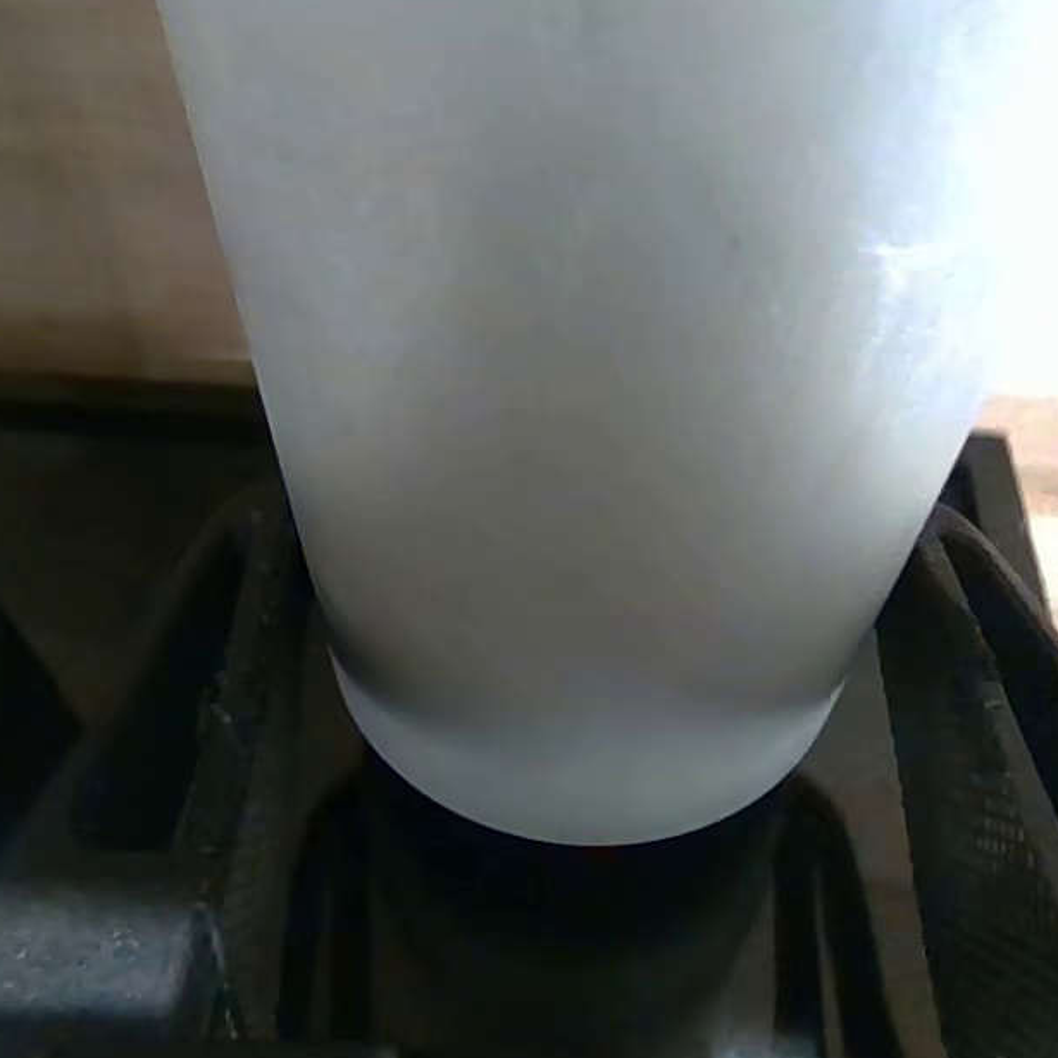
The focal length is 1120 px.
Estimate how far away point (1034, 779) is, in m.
0.064
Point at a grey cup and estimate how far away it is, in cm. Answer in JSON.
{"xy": [588, 369], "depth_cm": 5.1}
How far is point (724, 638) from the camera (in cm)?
6.8
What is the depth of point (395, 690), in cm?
8.0
